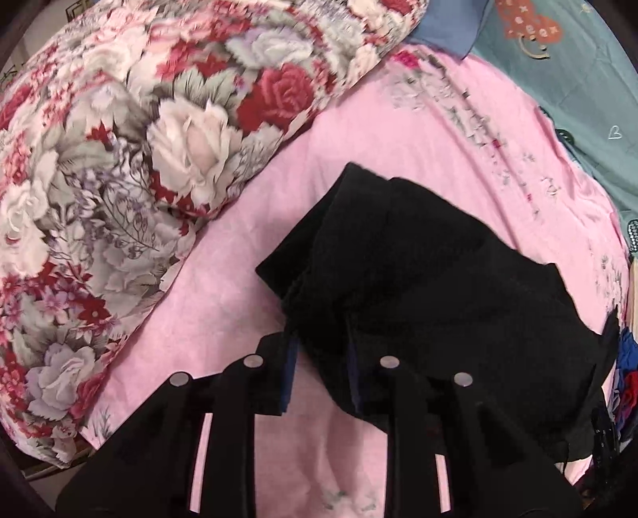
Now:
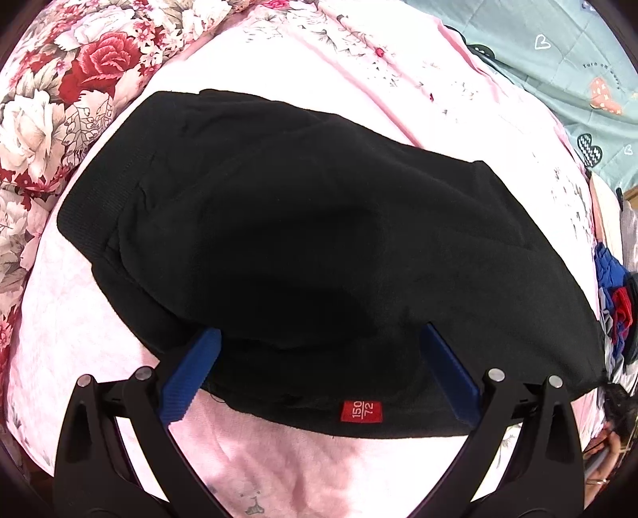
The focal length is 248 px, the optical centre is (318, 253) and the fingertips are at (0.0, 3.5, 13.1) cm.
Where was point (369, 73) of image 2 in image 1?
[488, 166]
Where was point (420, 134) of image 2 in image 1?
[520, 236]
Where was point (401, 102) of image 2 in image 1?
[510, 202]
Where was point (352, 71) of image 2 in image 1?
[478, 164]
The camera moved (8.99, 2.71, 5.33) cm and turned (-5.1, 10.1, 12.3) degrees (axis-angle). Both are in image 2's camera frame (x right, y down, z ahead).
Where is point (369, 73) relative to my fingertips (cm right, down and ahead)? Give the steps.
Match in image 1: (488, 166)
Lens distortion: too large to triangulate
Depth ≈ 22.1 cm
Right of the camera ≈ 5.8 cm
Down from the camera ≈ -20.5 cm
Offset = (right, down, depth) − fingertips = (5.8, -20.5, 22.1) − (0.0, 3.5, 13.1) = (5.8, -24.0, 9.0) cm
If I closed now, would that point be between the fingertips? no
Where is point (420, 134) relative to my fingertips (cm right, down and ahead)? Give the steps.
Match in image 1: (520, 236)
Lens distortion: noticeable, but triangulation still works here
Without the rotation = (520, 236) rotated by (5.1, -10.1, -12.3) degrees = (449, 183)
Shift in y = 183 − 134 = 49 px
Pixels from centre = 183 − 253 = -70 px
Depth = (focal length × move down − pixels from centre × move ahead) / shift = (248 × 2.71 − (-70) × 5.33) / 49 = (672.08 − (-373.1)) / 49 = 1045.18 / 49 = 21.3 cm
Right of the camera ≈ 10.3 cm
Down from the camera ≈ -12.1 cm
Offset = (right, down, depth) − fingertips = (10.3, -12.1, 21.3) − (0.0, 3.5, 13.1) = (10.3, -15.6, 8.2) cm
If I closed now, would that point be between the fingertips? no
